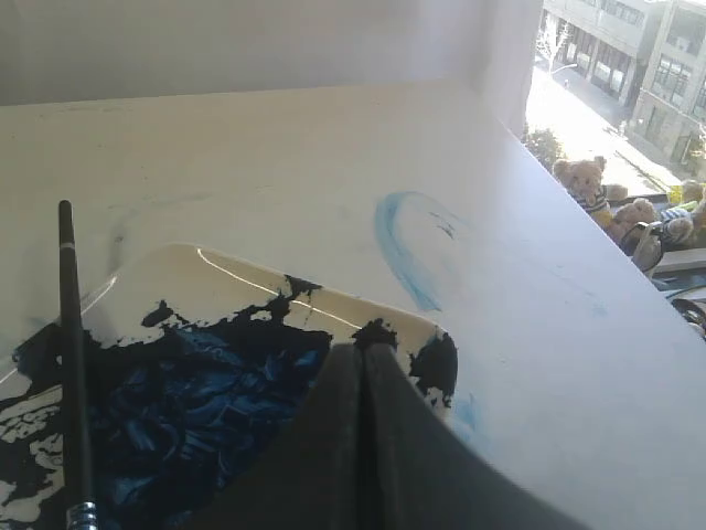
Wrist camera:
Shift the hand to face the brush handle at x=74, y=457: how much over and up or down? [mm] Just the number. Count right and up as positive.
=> (-132, -114)
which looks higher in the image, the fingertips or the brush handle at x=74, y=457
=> the fingertips
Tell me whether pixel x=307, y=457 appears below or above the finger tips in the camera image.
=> below
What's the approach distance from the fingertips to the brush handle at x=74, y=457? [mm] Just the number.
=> 109
